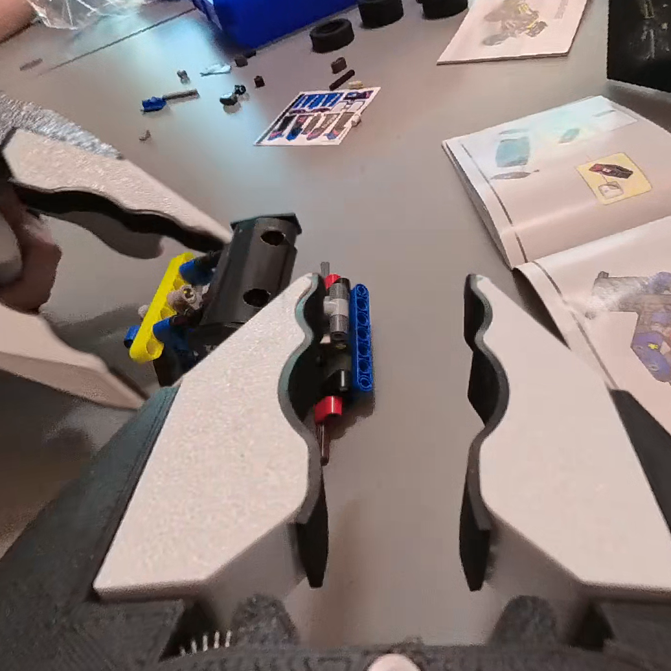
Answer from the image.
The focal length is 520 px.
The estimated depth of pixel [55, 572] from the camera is 6.8cm.
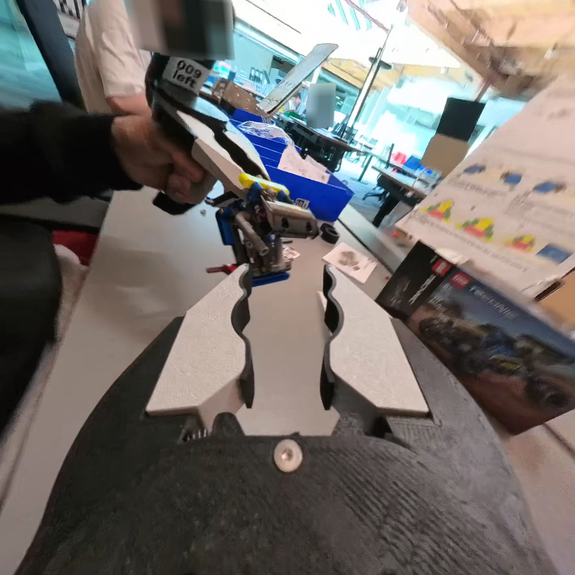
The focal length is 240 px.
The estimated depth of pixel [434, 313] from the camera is 36.8cm.
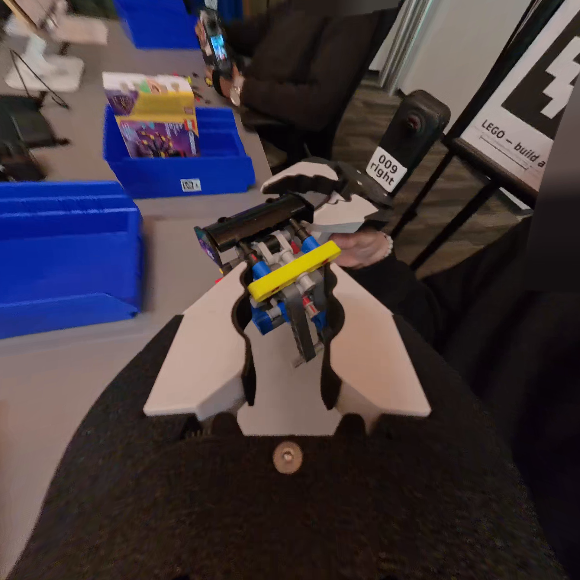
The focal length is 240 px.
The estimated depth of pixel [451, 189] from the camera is 214.2cm.
